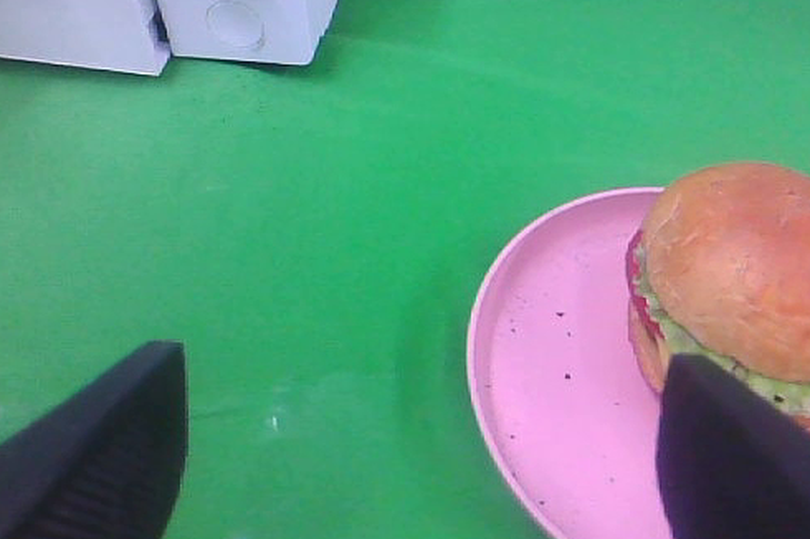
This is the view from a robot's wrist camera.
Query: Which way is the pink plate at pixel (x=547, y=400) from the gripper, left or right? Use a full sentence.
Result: To bring the tool in line with the pink plate at pixel (x=547, y=400), nudge it right.
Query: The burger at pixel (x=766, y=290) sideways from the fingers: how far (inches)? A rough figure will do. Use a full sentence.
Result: Measured left/right from the fingertips, the burger at pixel (x=766, y=290) sits 6 inches to the right.
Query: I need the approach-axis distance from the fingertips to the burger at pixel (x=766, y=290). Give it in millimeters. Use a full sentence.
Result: The forward offset of the burger at pixel (x=766, y=290) from the gripper's fingertips along the approach axis is 201 millimeters.
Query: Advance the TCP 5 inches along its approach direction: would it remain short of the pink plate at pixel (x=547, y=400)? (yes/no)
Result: Yes.
